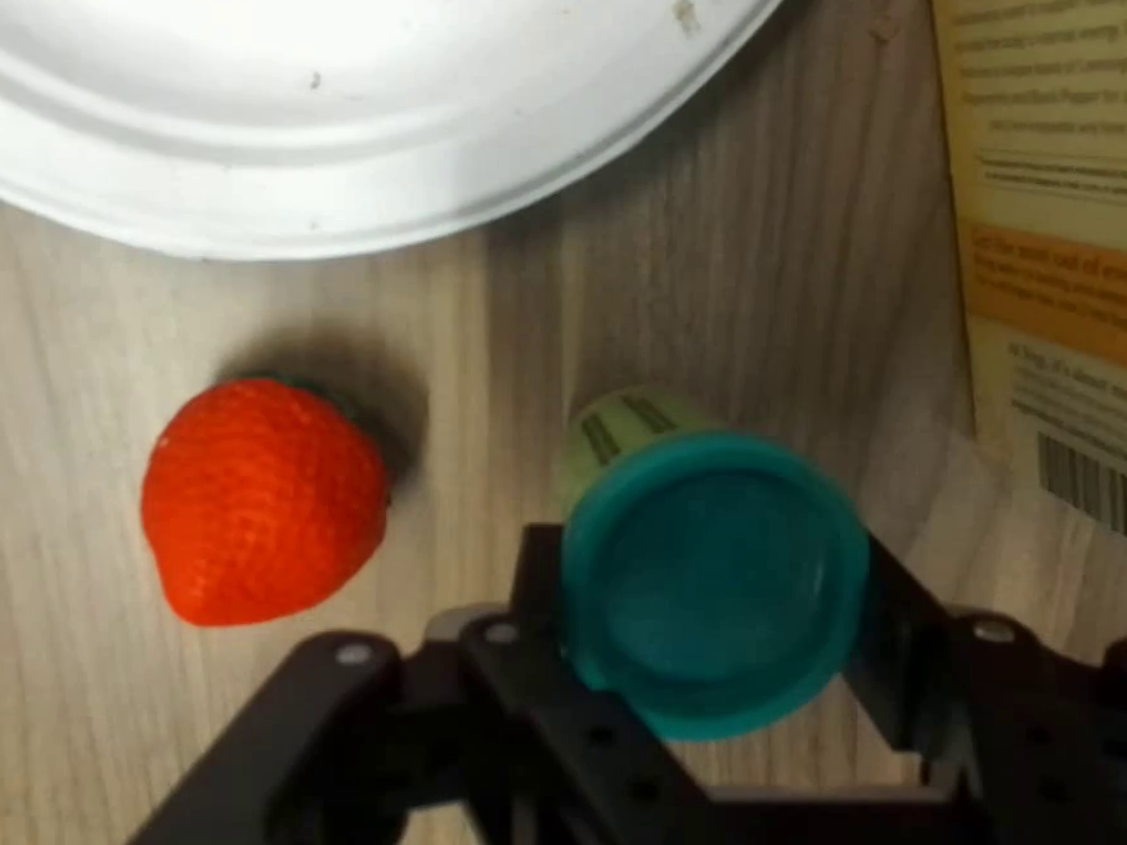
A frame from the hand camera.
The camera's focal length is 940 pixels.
### how far apart the open yellow carton located at (1099,241) and the teal-lidded jar located at (727,556)
Give it in centimetres.
7.7

### For a two-finger grasp, how wide is the teal-lidded jar (centimetres)?
4.8

### What's the depth to the open yellow carton (centimetres)?
15.0

### How much is the width of the red strawberry (centimetres)?
4.4

### What depth would a depth sensor at the camera report for the teal-lidded jar (centimetres)?
15.0

